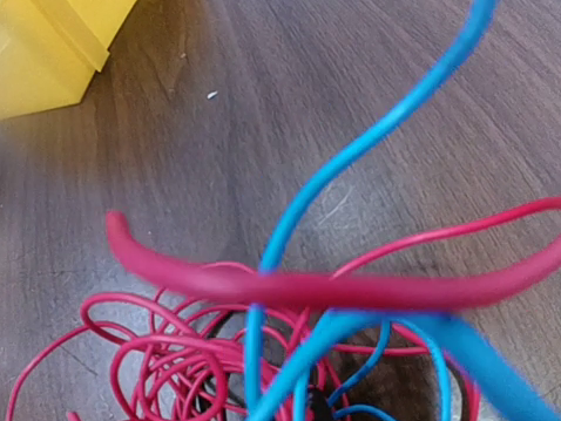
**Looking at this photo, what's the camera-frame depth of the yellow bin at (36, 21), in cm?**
15.2

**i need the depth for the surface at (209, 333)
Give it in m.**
0.117

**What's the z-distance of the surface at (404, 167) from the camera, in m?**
0.125

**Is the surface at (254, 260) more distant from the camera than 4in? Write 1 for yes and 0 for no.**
1

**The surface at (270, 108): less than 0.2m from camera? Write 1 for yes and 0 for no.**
1

